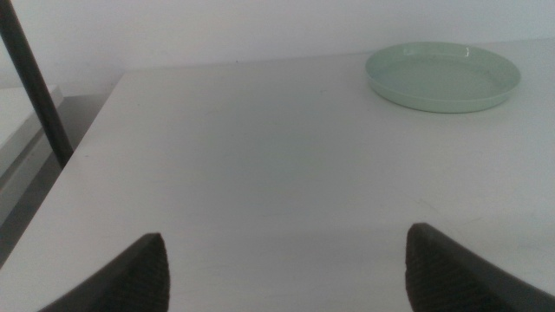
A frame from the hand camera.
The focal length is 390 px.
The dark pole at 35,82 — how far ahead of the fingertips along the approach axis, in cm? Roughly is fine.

27

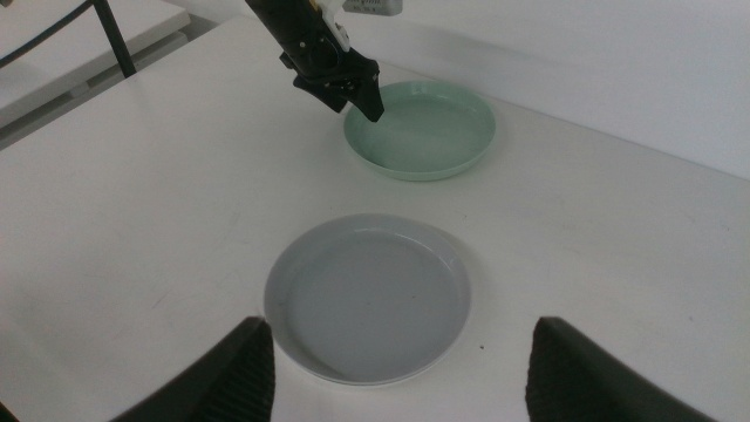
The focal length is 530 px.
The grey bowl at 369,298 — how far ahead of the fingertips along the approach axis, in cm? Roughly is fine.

33

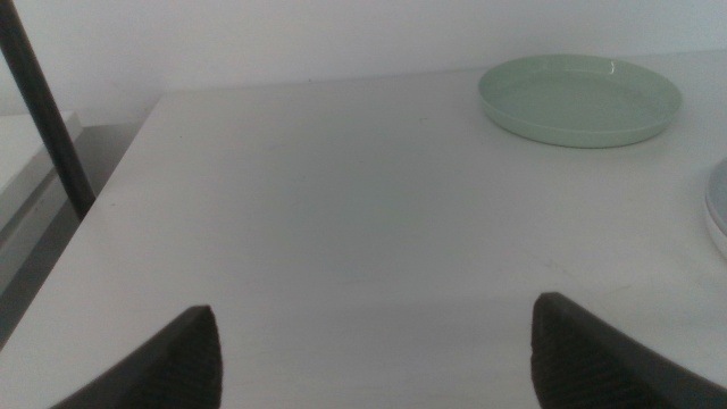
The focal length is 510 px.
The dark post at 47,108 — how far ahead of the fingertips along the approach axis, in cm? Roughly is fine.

27

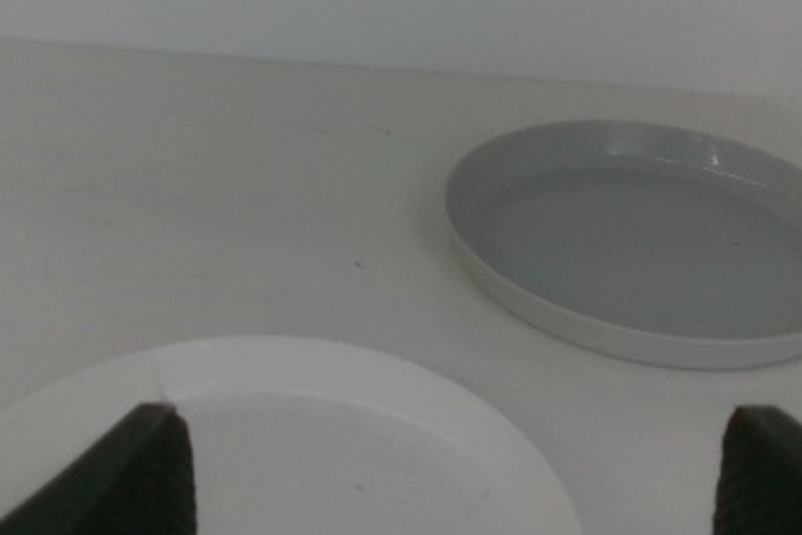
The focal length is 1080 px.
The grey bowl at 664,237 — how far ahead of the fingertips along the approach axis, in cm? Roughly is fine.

36

